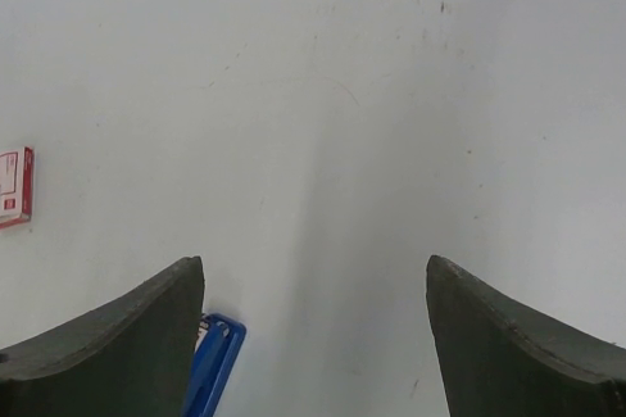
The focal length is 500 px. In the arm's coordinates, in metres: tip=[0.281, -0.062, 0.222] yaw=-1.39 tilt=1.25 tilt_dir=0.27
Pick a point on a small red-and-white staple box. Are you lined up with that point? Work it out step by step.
Small red-and-white staple box: at (13, 166)
Going straight down, the gripper lands at: (395, 335)
Offset right in the picture: about -0.349 m
Offset up in the picture: about 0.164 m
Picture right, in the arm's axes = (cos(yaw), sin(yaw)) = (cos(-1.39), sin(-1.39)) = (0.180, -0.984)
Picture up, in the arm's axes = (-sin(yaw), cos(yaw)) = (0.984, 0.180)
Move = offset right * picture right + offset up * picture up = -0.349 * (0.180, -0.984) + 0.164 * (0.984, 0.180) = (0.099, 0.373) m
Target = tip + move = (0.281, -0.062) + (0.099, 0.373) = (0.380, 0.311) m
Distance to move = sqrt(0.099^2 + 0.373^2) = 0.386 m
Lined up (within 0.02 m)? 0.386 >= 0.02, so no
